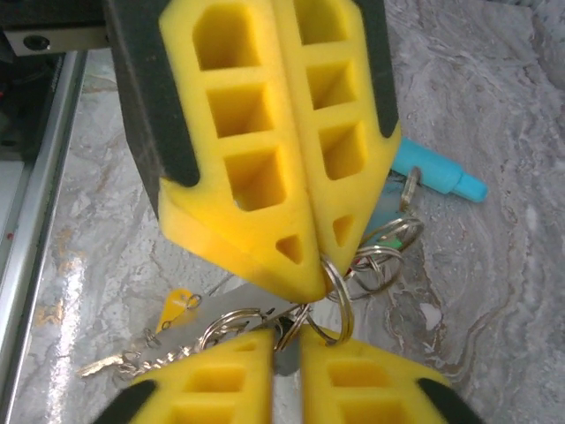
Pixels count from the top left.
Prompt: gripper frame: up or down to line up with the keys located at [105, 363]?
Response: In the tool frame, the vertical direction toward the keys located at [105, 363] is down.

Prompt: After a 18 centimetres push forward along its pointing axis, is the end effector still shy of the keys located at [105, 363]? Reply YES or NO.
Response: NO

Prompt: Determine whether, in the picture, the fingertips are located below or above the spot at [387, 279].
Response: The fingertips appear below the spot at [387, 279] in the picture.

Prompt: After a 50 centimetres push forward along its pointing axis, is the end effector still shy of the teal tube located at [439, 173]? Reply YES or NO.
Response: NO

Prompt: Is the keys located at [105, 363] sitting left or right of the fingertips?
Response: Left, I think.

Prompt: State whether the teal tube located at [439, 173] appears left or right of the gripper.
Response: Pretty sure it's right.

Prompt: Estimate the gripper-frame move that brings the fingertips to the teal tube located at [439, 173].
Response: It's 14.8 centimetres right, 3.4 centimetres down and 24.1 centimetres forward in the gripper's frame.

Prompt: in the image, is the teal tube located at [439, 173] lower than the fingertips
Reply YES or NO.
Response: NO.

